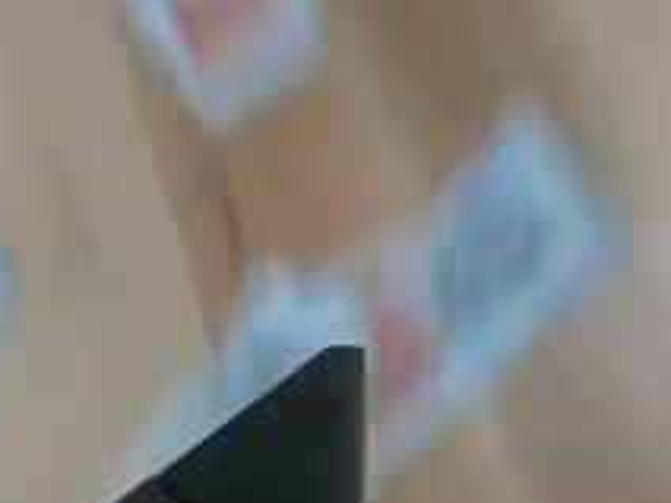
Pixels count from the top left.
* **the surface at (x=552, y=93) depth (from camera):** 20 centimetres
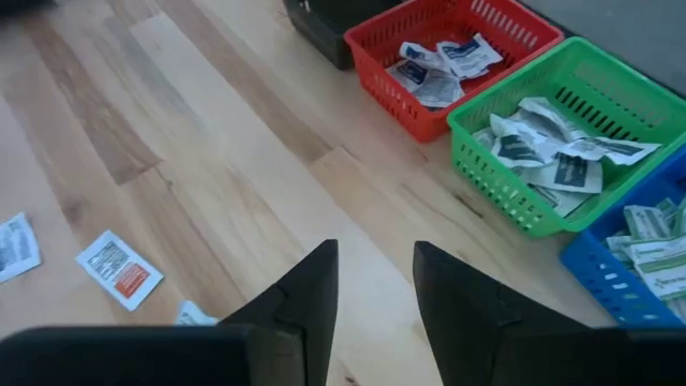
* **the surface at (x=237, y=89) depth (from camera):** 34 centimetres
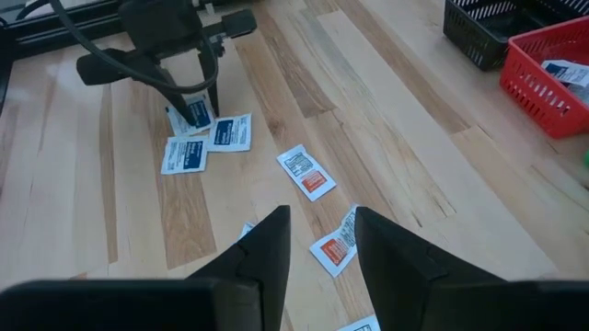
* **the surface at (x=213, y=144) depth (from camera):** 34 centimetres
